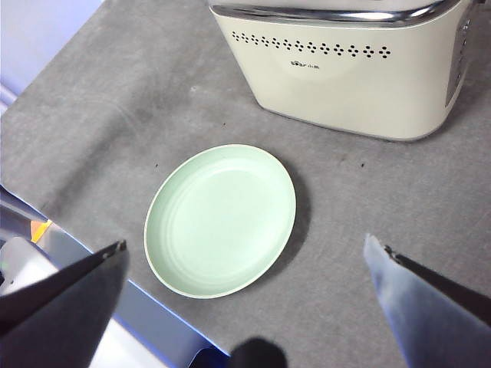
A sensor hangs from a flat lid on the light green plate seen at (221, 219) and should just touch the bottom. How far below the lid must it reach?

2.2 cm

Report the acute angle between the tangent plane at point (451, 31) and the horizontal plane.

89°

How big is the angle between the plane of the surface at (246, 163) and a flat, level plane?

34°

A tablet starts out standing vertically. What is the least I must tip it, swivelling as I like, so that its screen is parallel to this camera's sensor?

54°

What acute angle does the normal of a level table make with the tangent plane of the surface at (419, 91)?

0°

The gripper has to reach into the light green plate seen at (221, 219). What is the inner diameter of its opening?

18.9 cm

